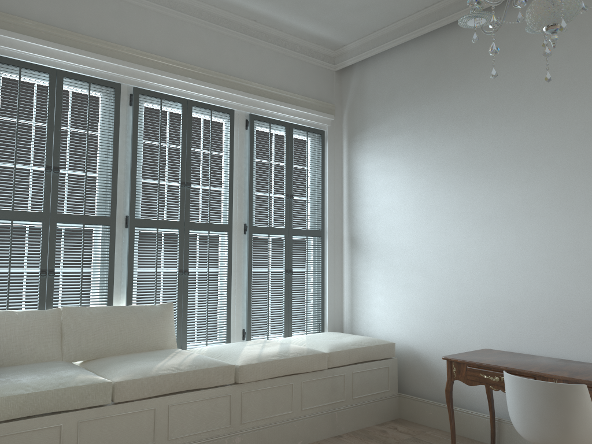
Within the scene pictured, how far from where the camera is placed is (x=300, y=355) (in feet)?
11.8

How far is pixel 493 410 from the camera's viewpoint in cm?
355

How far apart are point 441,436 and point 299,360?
1.22m

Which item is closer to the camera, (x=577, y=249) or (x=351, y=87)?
(x=577, y=249)

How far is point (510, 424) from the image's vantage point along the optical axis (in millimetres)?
3491

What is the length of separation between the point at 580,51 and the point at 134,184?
3.16 metres

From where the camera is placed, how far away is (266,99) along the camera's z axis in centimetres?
449

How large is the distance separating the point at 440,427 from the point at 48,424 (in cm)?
276

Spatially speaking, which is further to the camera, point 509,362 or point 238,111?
point 238,111

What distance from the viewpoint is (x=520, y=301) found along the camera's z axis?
3583mm

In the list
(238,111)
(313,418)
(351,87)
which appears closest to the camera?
(313,418)

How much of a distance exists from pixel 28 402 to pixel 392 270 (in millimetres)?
2959

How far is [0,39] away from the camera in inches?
127

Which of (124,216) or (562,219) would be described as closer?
(562,219)

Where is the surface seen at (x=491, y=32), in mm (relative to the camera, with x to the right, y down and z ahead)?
(667, -647, 1747)

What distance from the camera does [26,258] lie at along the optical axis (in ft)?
10.9

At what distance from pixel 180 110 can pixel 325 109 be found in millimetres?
1534

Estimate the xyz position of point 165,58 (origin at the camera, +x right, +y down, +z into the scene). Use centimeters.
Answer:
(-99, -124, 389)

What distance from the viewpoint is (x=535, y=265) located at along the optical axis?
3.52 m

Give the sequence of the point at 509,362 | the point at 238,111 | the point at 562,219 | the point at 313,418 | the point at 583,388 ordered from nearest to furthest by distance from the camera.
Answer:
the point at 583,388 < the point at 509,362 < the point at 562,219 < the point at 313,418 < the point at 238,111

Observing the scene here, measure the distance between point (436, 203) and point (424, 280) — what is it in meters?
0.64

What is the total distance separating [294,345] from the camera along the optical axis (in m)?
3.82

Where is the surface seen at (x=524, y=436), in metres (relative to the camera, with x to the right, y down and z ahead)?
(1.12, 1.05, 2.52)
